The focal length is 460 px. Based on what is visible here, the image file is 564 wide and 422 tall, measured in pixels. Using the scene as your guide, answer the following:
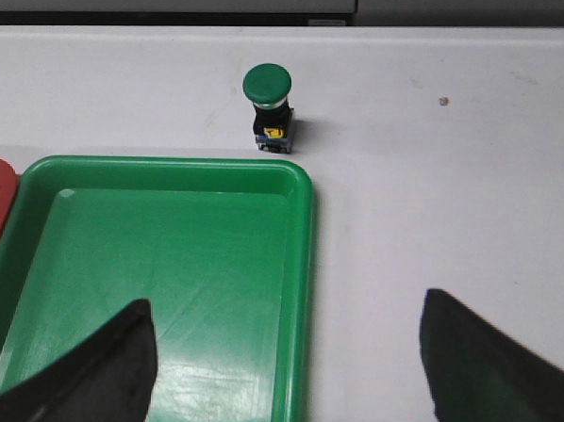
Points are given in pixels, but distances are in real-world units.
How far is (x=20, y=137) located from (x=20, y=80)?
0.073 m

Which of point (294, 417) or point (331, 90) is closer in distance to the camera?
point (294, 417)

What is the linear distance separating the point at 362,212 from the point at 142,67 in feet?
0.907

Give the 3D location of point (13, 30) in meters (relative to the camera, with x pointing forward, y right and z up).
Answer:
(0.521, -0.299, 0.201)

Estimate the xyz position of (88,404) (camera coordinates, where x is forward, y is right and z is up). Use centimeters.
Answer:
(8.0, -3.3, -3.3)

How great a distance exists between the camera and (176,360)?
35.0cm

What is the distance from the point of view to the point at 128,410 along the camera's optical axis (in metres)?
0.098

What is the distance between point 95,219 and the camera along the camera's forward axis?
0.408 m

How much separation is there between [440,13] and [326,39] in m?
0.114

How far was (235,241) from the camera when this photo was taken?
38.6 centimetres

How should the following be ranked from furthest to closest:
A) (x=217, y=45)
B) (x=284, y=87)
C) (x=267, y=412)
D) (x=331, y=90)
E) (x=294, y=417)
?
(x=217, y=45)
(x=331, y=90)
(x=284, y=87)
(x=267, y=412)
(x=294, y=417)

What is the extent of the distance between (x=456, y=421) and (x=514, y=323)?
27.4cm

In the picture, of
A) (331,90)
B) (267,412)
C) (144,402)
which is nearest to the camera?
(144,402)

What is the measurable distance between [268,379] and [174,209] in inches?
6.41

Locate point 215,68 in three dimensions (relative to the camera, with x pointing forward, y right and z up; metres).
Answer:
(0.470, -0.068, 0.145)

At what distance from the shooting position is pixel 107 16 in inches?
19.96

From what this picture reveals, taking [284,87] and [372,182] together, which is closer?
[284,87]

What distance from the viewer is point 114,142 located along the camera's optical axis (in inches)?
17.36

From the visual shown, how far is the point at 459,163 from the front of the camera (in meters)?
0.395

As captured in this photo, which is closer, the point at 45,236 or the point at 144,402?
the point at 144,402

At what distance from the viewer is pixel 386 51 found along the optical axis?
45.7cm

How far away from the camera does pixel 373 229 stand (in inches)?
14.85

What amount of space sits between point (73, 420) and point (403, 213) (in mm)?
335
